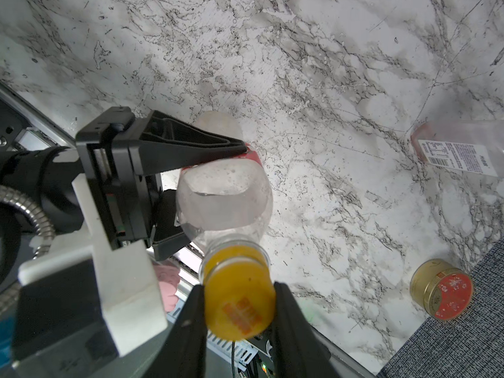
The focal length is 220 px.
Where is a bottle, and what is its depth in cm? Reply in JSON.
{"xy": [499, 149], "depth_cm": 26.7}
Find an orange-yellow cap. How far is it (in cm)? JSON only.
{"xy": [238, 287], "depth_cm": 8.1}
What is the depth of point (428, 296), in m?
0.404
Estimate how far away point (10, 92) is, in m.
0.272
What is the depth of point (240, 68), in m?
0.312
